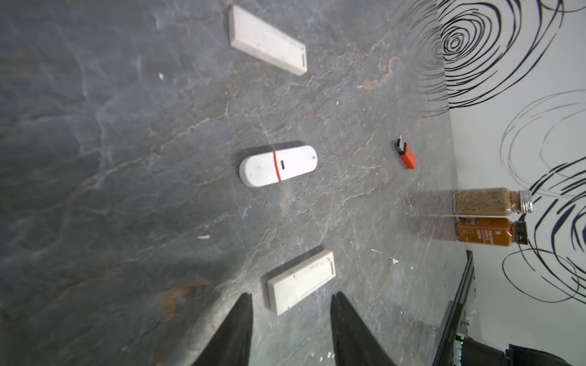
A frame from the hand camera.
### What's the camera's distance to the red usb drive at pixel (406, 154), in inches? Return JSON.
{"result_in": 10.4}

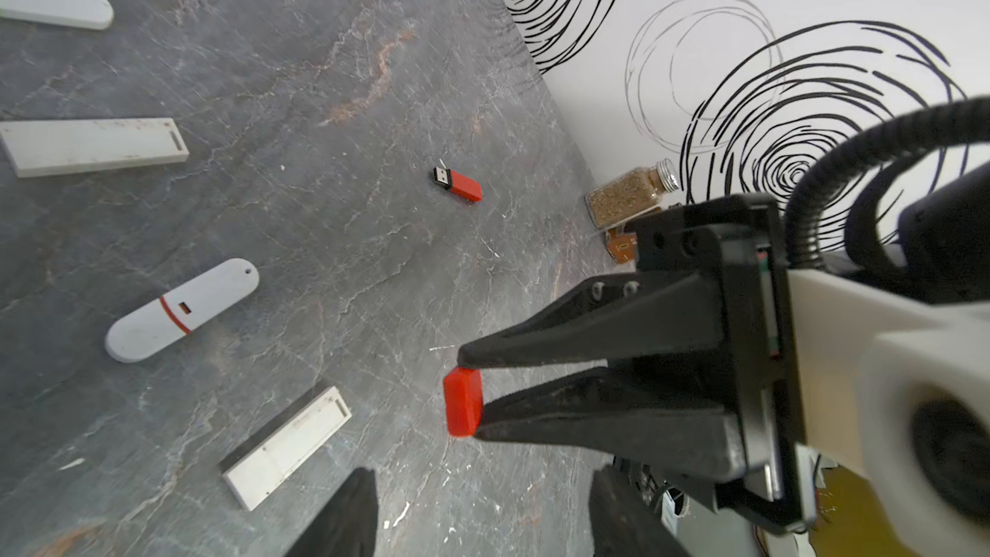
### What's the camera's distance to the red cap at pixel (464, 379), in inches? Return JSON.
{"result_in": 4.6}

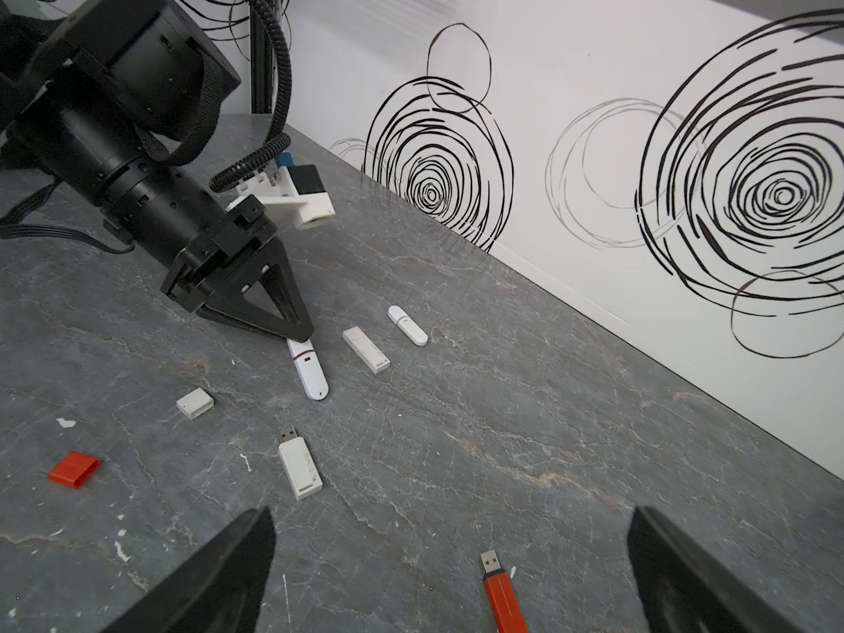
### What's the camera's distance to the white rectangular plastic USB drive at pixel (365, 348), in inches? Return JSON.
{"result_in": 14.7}

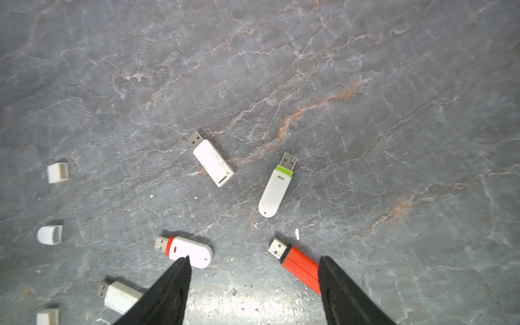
### What's the camera's distance to the white usb drive at pixel (275, 190), in inches? Return JSON.
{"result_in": 6.2}

